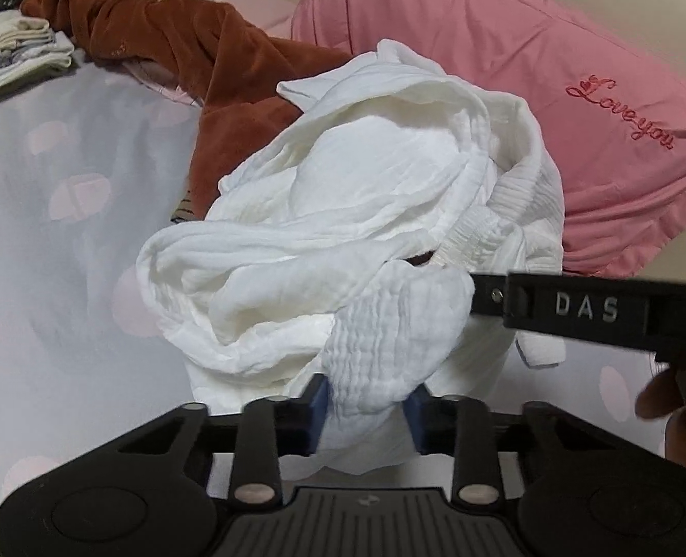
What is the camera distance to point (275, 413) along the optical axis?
0.09m

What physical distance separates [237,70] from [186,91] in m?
0.09

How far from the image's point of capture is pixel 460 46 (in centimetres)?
43.3

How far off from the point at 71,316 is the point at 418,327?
0.851ft

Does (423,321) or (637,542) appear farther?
(423,321)

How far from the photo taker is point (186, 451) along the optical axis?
0.07 metres

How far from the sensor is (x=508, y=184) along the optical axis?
314mm

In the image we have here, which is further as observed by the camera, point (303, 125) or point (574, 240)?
point (574, 240)

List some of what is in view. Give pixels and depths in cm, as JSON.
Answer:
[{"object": "pink pillow", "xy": [546, 62], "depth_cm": 37.4}, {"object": "crumpled white crinkle-gauze garment", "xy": [366, 216], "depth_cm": 19.4}, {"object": "brown garment", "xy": [187, 62], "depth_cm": 41.6}]

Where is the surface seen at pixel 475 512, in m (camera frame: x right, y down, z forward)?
(0.021, 0.039, 0.052)

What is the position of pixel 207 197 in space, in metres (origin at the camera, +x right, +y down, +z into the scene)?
(-0.122, -0.073, 0.320)

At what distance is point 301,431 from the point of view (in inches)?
3.49

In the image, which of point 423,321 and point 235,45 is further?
point 235,45

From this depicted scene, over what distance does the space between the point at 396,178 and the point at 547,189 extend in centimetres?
21.3

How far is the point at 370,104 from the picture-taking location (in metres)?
0.22

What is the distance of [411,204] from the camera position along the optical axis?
0.20 meters

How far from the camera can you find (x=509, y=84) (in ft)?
1.35

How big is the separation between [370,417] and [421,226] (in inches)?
4.41
